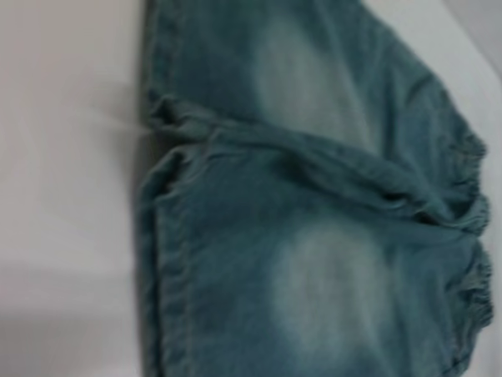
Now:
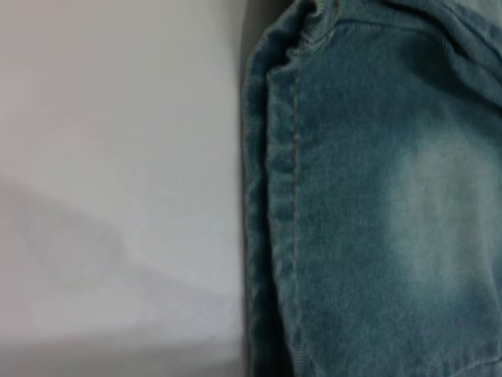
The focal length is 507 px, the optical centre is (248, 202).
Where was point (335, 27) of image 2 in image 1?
[208, 162]
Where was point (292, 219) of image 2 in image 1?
[183, 312]
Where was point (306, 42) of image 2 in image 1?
[181, 179]
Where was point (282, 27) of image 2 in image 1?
[162, 168]
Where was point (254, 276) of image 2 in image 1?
[152, 364]
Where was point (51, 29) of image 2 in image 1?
out of view
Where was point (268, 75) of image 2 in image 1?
[154, 201]
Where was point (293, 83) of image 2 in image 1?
[178, 203]
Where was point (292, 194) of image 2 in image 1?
[182, 291]
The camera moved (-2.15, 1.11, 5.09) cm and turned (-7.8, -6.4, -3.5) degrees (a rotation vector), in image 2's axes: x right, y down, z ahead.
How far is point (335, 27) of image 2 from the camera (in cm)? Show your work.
In image 1: (208, 162)
Lens distortion: small
With the camera's turn undone = (208, 162) rotated by (7.8, 6.4, 3.5) degrees = (269, 91)
Parallax in x = 269 − 335 = -66 px
Pixels from centre = 269 − 248 = 21 px
Depth = (focal length × move right − pixels from centre × move ahead) ÷ parallax = (507 × (-2.15) − 21 × 5.09) ÷ (-66) = (-1090.05 − 106.89) ÷ (-66) = -1196.94 ÷ (-66) = 18.1 cm
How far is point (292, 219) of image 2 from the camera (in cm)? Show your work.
In image 1: (183, 312)
Lens distortion: small
With the camera's turn undone = (183, 312) rotated by (7.8, 6.4, 3.5) degrees = (236, 238)
Parallax in x = 236 − 292 = -56 px
Pixels from centre = 236 − 248 = -12 px
Depth = (focal length × move right − pixels from centre × move ahead) ÷ parallax = (507 × (-2.15) − (-12) × 5.09) ÷ (-56) = (-1090.05 − (-61.08)) ÷ (-56) = -1028.97 ÷ (-56) = 18.4 cm
